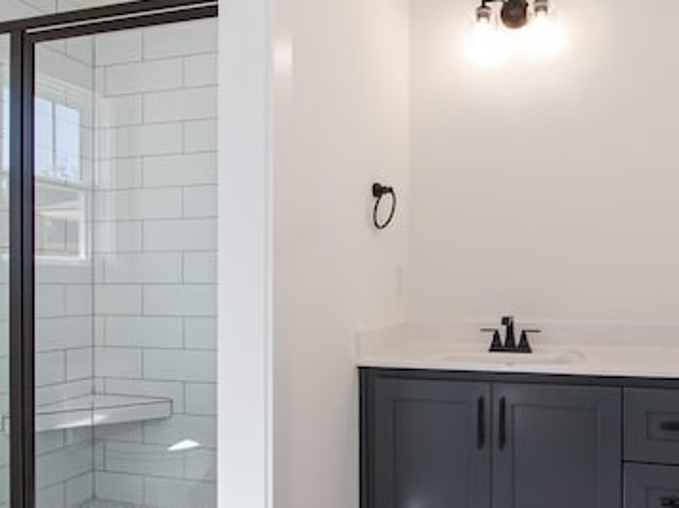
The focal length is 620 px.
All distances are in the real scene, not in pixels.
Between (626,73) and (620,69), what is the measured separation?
1.1 inches

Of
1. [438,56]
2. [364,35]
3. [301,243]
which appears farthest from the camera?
[438,56]

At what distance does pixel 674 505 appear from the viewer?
1715 millimetres

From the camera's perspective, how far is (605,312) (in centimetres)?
232

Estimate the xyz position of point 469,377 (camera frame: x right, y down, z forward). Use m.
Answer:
(0.42, 0.40, 1.96)

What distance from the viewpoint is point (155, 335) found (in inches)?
110

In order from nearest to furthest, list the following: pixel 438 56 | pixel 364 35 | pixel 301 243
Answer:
pixel 301 243 → pixel 364 35 → pixel 438 56

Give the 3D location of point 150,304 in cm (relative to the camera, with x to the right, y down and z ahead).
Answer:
(-80, 22, 281)

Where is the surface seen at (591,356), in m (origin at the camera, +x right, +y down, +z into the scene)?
(0.94, 0.38, 2.20)

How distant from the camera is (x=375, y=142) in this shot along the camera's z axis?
230 centimetres

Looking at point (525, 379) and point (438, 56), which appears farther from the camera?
point (438, 56)

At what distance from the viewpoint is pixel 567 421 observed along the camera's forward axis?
1.84 meters

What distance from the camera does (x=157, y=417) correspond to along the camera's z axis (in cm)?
278

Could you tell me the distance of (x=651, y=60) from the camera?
2.28m

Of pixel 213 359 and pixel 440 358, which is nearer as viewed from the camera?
pixel 440 358

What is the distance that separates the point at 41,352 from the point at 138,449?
0.63 m

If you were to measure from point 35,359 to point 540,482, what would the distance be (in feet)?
5.48

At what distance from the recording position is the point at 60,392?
8.60ft

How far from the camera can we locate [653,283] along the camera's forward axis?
2.25m

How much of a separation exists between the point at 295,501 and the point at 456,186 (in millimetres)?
1432

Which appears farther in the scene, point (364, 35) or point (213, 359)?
point (213, 359)

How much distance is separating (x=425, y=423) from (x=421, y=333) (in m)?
0.62

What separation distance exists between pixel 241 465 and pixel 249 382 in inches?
8.2
